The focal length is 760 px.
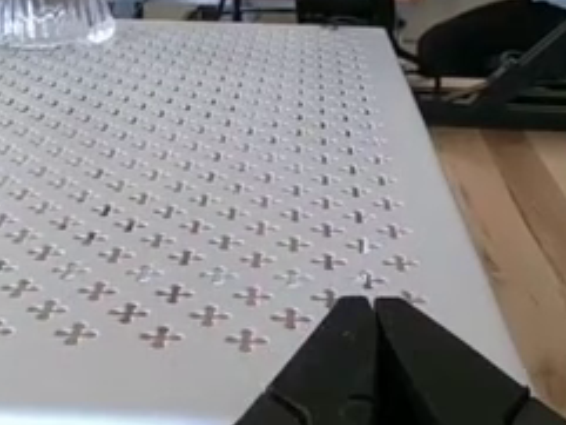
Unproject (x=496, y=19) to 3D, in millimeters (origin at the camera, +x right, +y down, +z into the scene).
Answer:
(620, -557, 2183)

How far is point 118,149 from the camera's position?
9.33 inches

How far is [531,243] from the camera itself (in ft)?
1.752

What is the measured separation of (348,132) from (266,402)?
19.0cm

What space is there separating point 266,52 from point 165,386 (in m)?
0.249

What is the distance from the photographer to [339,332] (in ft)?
0.300

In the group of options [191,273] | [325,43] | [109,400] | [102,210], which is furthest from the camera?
[325,43]

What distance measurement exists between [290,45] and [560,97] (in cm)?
52.2

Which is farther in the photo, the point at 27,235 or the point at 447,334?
the point at 27,235

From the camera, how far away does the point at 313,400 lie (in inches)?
2.88

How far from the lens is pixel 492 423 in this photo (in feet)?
0.223

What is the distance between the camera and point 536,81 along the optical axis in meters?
0.762

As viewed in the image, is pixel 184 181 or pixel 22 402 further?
pixel 184 181

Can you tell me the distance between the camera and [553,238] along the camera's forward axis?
0.543 metres

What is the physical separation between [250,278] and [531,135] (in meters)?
0.649

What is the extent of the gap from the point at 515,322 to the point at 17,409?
0.363 m

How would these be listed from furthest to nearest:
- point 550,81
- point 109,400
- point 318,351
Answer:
point 550,81 > point 109,400 > point 318,351

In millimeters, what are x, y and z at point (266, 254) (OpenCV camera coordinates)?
(-4, 10, 176)

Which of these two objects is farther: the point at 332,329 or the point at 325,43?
the point at 325,43

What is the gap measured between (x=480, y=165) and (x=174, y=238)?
0.538 meters

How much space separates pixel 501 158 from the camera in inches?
27.23

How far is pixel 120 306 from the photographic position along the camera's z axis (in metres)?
0.154

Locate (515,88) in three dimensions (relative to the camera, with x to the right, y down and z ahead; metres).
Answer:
(0.237, -0.126, 0.766)
